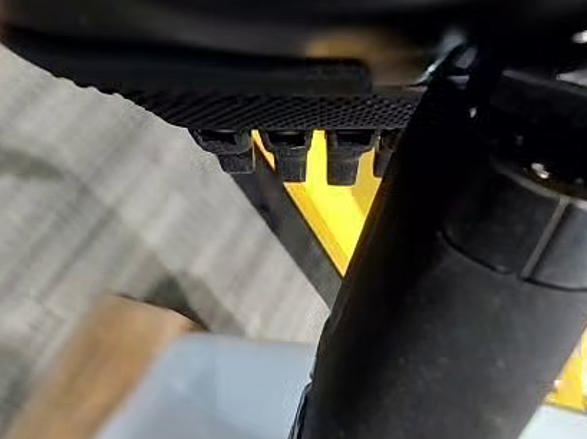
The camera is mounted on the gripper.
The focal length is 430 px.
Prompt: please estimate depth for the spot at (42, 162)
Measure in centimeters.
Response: approximately 61.8 cm

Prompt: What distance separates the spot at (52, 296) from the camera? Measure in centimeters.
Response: approximately 63.9 cm

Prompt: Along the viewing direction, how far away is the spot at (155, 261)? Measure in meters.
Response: approximately 0.759 m

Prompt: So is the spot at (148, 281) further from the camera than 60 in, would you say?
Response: no

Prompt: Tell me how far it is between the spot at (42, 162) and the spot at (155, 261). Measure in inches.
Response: approximately 9.1 in

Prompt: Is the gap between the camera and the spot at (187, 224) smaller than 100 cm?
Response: yes

